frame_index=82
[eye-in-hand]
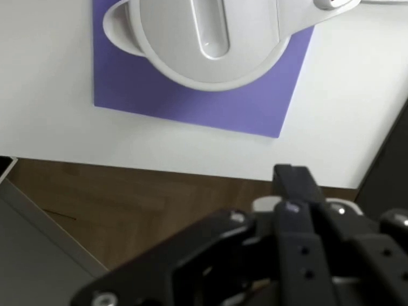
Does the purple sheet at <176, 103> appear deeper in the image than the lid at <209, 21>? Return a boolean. true
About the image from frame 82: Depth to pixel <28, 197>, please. 1.746 m
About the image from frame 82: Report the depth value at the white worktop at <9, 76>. 0.539 m
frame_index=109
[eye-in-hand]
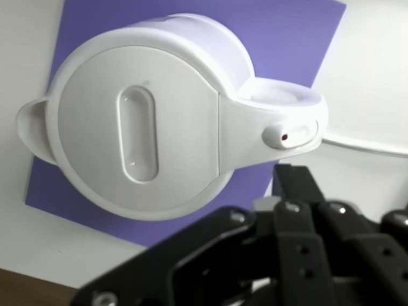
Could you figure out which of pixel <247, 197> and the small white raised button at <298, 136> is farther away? pixel <247, 197>
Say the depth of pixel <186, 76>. 0.228 m
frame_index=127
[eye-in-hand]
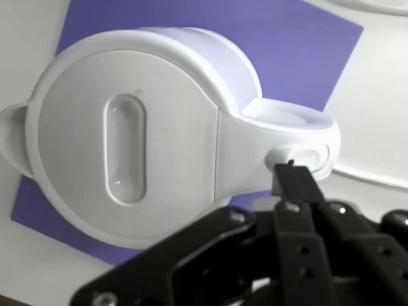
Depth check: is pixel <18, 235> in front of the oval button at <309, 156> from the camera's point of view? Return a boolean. false
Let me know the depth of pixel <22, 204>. 0.451 m
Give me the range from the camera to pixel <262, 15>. 0.354 m
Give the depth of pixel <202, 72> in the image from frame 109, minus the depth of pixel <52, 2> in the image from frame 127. -0.156 m
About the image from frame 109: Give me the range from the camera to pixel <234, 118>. 0.238 m
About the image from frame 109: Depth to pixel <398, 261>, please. 0.092 m
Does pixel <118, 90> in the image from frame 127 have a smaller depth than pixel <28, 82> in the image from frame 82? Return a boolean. true
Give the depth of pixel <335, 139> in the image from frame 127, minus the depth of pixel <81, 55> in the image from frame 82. -0.278 m
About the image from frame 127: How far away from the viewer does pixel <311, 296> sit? 0.079 m
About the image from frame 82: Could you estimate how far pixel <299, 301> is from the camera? 0.077 m
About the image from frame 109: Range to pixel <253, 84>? 0.312 m
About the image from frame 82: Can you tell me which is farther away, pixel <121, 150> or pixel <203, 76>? pixel <121, 150>
